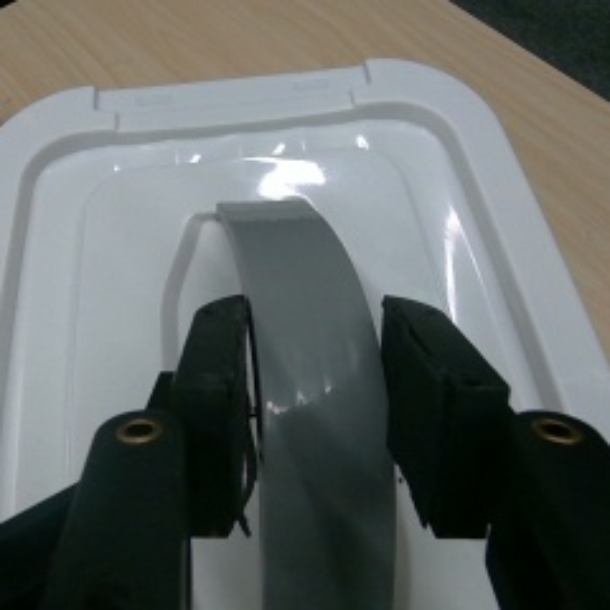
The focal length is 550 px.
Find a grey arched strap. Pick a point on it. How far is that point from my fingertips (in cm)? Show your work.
Where the fingertips would meet: pixel (309, 336), depth ≈ 11.2 cm
Grey arched strap: pixel (301, 331), depth ≈ 10.2 cm
Ahead = object depth - fingertip depth = 10.2 - 11.2 = -1.0 cm
Right of the fingertips ≈ -0.2 cm
Down from the fingertips ≈ -0.2 cm
Straight-line distance = √(ahead² + right² + down²) = √((-1.0)² + (-0.2)² + (-0.2)²) = 1.0 cm
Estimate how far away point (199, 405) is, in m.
0.07
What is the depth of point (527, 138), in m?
0.35
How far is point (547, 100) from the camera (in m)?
0.36
